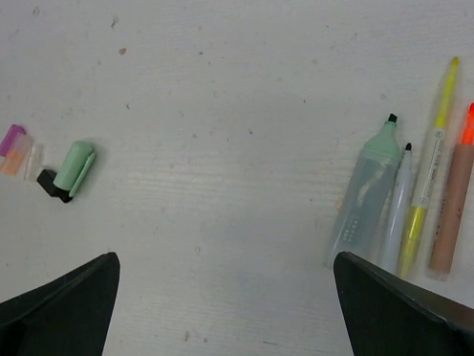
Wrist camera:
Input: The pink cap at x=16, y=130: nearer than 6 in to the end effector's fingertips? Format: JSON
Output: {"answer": false}
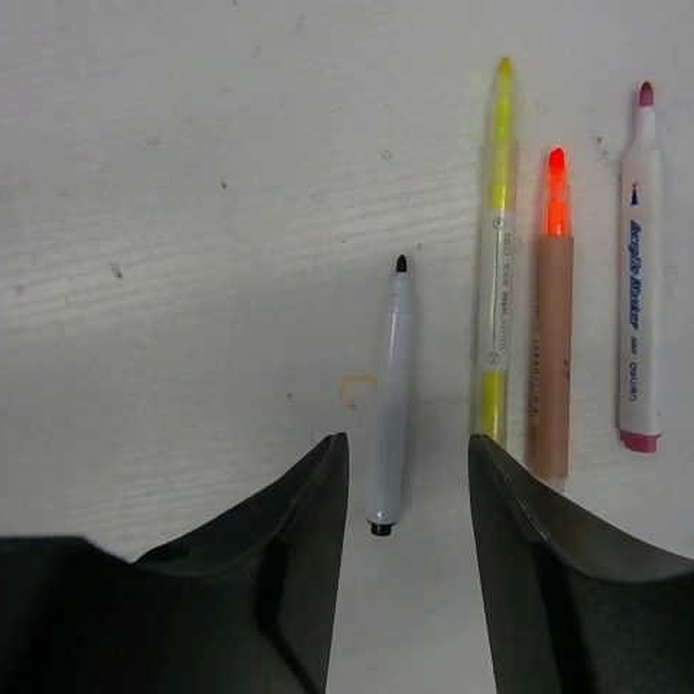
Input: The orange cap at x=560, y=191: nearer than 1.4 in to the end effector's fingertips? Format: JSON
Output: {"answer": false}
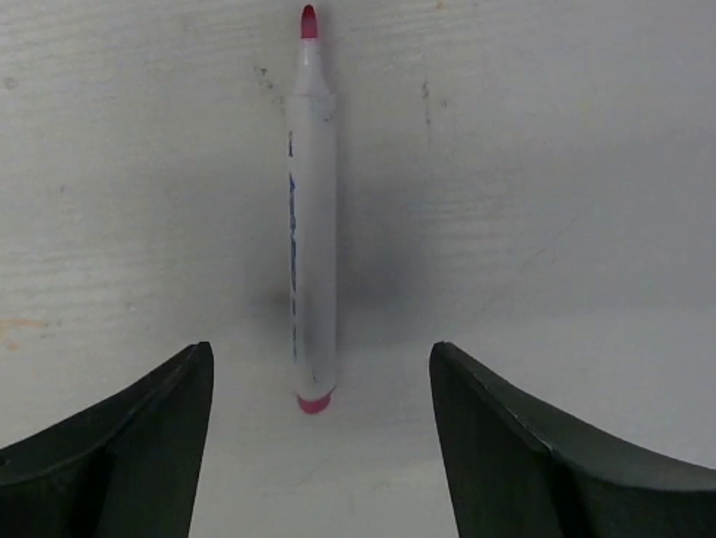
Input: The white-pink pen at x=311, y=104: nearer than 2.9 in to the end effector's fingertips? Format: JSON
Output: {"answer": true}
